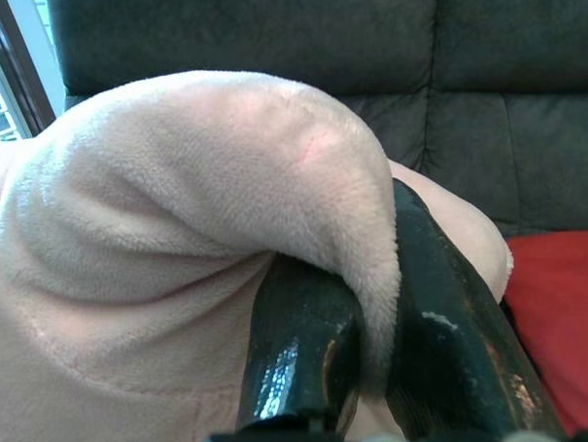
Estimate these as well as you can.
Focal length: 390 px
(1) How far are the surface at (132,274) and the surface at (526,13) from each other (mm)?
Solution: 590 millimeters
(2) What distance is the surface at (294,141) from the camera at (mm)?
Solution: Maybe 60 millimeters.
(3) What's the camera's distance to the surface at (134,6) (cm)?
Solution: Roughly 60.0 centimeters from the viewpoint.
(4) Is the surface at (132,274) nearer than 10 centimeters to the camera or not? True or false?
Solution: true
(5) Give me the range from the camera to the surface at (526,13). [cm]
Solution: Approximately 48.5 centimeters.
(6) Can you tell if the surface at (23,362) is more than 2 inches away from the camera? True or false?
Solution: true
